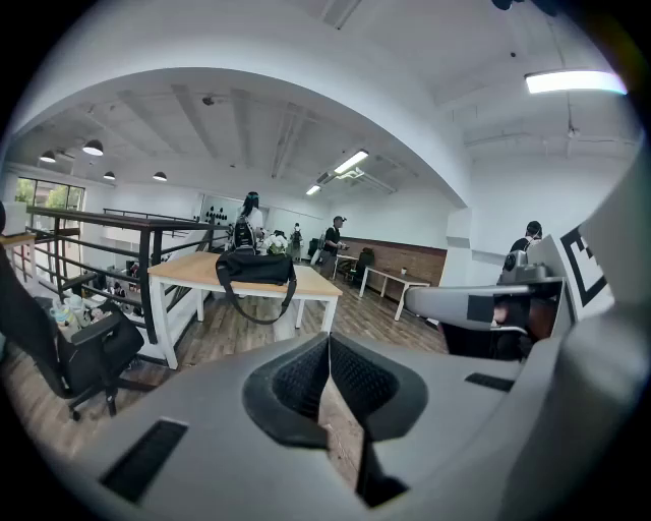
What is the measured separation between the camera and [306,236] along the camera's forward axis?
627.5cm

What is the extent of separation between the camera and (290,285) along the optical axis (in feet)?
2.860

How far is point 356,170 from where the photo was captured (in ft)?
10.108

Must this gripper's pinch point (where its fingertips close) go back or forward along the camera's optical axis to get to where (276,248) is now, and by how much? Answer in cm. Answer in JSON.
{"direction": "forward", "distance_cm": 102.0}

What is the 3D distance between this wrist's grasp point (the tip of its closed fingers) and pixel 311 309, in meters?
2.283

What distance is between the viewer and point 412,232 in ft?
10.171

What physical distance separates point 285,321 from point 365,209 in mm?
4048

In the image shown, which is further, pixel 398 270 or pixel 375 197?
pixel 375 197

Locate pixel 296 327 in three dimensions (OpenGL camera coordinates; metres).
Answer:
(-0.350, -0.815, -1.703)

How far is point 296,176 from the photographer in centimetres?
548.1

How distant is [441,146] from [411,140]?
741 mm

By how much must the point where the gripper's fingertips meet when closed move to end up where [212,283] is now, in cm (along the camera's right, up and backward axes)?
(-61.5, -8.1, -59.2)

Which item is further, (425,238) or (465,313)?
(425,238)

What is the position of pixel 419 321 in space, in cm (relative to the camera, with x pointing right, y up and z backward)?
(176.0, -118.6, -251.3)

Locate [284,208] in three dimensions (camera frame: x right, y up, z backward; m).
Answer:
(-1.692, 2.033, -5.915)

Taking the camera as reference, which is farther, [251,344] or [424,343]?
[424,343]

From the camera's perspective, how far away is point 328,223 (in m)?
6.405

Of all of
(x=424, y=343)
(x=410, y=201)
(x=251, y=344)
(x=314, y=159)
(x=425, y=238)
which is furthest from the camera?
(x=314, y=159)

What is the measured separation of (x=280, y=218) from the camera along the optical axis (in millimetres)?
5871

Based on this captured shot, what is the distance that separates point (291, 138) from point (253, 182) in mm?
3109

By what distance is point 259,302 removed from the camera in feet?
6.882

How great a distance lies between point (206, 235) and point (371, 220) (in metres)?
5.831

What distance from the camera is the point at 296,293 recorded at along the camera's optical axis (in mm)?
888

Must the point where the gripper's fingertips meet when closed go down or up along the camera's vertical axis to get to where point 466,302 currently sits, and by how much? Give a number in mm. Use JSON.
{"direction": "up", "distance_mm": 21}

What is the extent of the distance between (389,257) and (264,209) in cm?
489.3

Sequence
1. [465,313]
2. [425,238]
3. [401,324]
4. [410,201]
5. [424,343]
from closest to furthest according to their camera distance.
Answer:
[465,313]
[424,343]
[401,324]
[425,238]
[410,201]

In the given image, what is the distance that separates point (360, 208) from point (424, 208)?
230.1cm
